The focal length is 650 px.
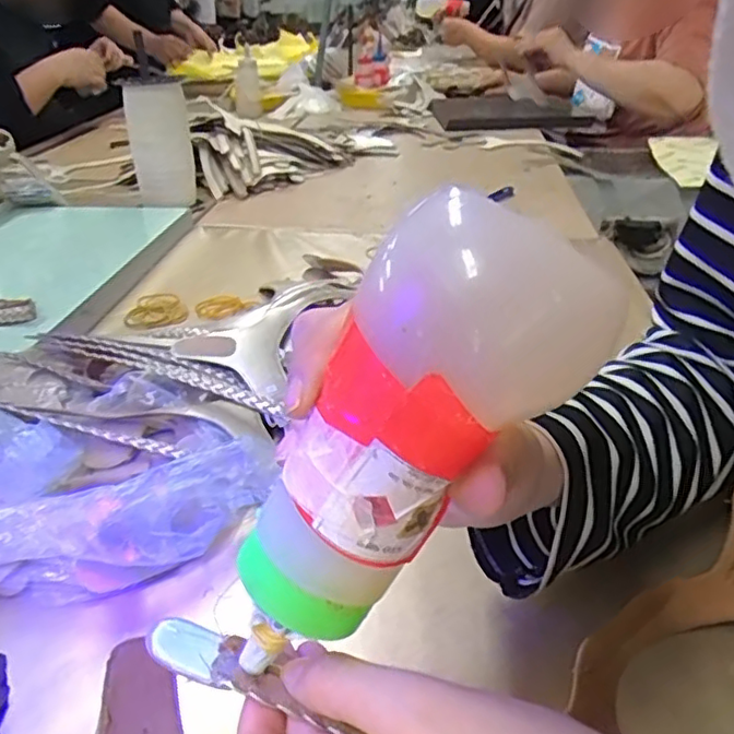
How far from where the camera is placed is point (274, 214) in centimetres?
88.4

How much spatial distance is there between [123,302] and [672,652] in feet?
1.757

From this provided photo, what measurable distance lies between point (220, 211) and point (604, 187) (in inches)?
24.49

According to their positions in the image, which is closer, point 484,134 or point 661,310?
point 661,310

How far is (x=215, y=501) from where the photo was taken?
13.91 inches

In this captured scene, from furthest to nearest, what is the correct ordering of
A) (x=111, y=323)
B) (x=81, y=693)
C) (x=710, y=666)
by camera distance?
1. (x=111, y=323)
2. (x=710, y=666)
3. (x=81, y=693)

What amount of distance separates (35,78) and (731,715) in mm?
1409

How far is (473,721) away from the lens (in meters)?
0.168

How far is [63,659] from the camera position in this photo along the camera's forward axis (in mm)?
297

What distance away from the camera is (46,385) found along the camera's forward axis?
1.413 feet

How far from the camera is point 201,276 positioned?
27.87 inches

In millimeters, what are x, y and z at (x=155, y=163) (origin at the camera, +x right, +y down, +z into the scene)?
(-275, -262, 845)

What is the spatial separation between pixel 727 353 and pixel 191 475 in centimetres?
28.5

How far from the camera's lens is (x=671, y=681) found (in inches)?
12.01

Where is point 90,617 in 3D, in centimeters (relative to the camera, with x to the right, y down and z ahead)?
(-14.3, 12.9, 31.8)

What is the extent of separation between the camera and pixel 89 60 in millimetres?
1332

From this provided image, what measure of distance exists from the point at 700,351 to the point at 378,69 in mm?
1486

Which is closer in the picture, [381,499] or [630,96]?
[381,499]

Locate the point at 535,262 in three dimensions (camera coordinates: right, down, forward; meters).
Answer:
(0.039, -0.024, 0.161)

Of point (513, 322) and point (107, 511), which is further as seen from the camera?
point (107, 511)

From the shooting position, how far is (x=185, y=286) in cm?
68.0

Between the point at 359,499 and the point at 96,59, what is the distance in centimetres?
148.0

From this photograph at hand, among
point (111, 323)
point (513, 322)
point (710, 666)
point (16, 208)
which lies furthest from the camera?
point (16, 208)
